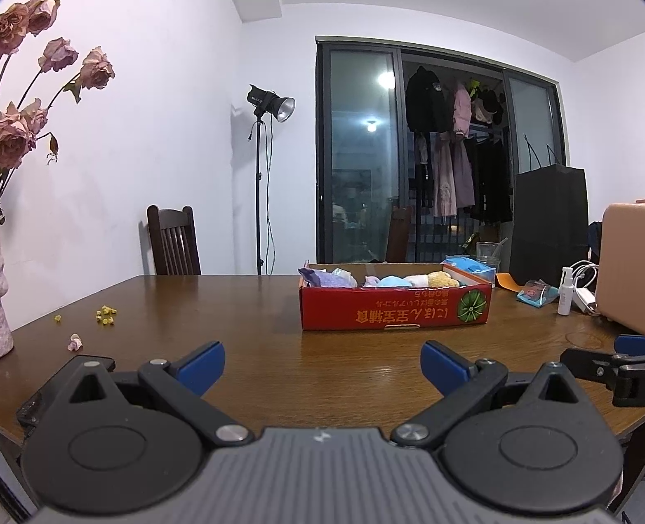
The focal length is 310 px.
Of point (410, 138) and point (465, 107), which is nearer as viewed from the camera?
point (465, 107)

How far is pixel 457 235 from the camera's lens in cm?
365.3

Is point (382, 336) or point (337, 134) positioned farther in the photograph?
point (337, 134)

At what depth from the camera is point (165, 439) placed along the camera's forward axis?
51 millimetres

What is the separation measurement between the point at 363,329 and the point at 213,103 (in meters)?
1.636

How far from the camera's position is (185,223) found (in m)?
1.221

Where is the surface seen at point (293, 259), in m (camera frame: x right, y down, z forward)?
(-0.197, -0.017, 2.119)

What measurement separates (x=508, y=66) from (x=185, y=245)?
2812 millimetres

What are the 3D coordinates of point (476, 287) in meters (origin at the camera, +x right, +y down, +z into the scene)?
(0.249, 0.041, 0.456)

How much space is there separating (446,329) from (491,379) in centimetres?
40.9

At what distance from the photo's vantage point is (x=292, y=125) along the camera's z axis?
6.528 ft

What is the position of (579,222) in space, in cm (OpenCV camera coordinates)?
(61.9, -9.9, 55.0)

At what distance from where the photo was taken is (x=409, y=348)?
39.8cm

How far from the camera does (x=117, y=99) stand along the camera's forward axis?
687mm

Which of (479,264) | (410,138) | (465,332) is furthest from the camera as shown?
(410,138)

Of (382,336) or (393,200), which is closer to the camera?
(382,336)

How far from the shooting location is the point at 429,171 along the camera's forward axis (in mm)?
3230

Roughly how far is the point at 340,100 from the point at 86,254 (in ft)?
6.638

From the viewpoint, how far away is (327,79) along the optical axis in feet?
6.630

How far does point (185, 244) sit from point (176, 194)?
0.220 metres

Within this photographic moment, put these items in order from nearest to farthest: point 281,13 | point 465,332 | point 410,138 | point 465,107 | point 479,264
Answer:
point 465,332
point 479,264
point 281,13
point 465,107
point 410,138

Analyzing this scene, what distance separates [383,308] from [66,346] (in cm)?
51.4

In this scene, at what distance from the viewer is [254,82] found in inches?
76.09
